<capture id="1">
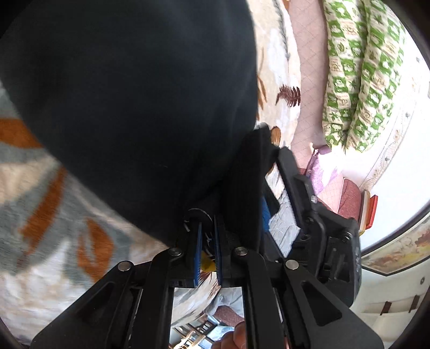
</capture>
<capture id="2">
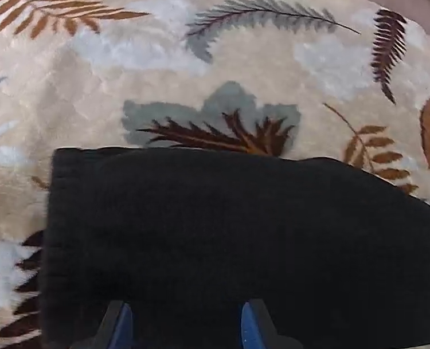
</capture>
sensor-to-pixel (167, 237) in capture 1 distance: 12.6 cm.
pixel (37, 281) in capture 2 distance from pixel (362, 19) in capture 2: 50.3 cm.
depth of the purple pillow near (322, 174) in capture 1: 54.3 cm.
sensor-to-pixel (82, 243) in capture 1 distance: 6.9 cm.
